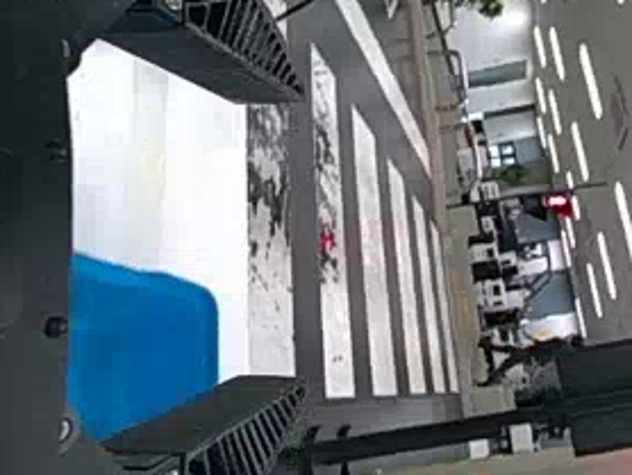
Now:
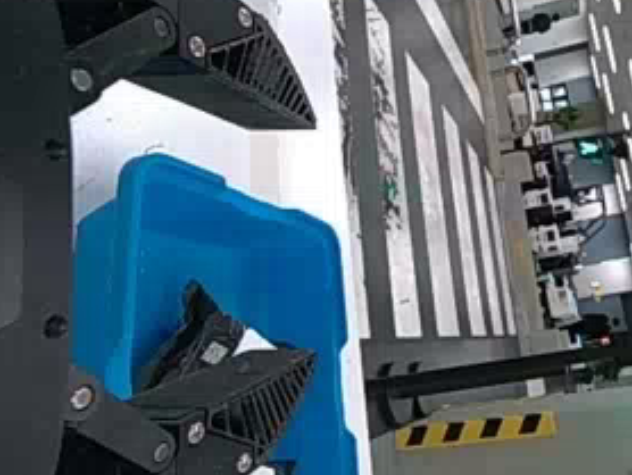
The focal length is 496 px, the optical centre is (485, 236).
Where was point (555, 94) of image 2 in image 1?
[503, 151]
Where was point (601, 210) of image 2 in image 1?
[546, 265]
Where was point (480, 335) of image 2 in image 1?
[420, 393]
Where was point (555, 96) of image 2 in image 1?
[503, 154]
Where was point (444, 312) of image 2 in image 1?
[381, 370]
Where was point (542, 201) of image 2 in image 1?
[488, 255]
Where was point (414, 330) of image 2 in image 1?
[347, 390]
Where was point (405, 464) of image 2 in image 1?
out of view
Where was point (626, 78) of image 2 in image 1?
[570, 139]
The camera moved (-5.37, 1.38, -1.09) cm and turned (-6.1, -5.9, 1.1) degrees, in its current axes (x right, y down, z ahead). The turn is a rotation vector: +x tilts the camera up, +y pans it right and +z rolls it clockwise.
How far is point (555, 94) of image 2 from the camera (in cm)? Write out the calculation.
Match in image 1: (503, 151)
Lens distortion: small
Corrected for the turn = (503, 151) rotated by (6.1, 5.9, -1.1) degrees = (553, 93)
Parallax in x = 553 - 555 = -2 px, too small to triangulate
Depth: about 782.5 cm
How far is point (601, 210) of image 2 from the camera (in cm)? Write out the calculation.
Match in image 1: (546, 265)
Lens distortion: small
Corrected for the turn = (546, 265) rotated by (6.1, 5.9, -1.1) degrees = (599, 210)
Parallax in x = 599 - 601 = -2 px, too small to triangulate
Depth: about 800.2 cm
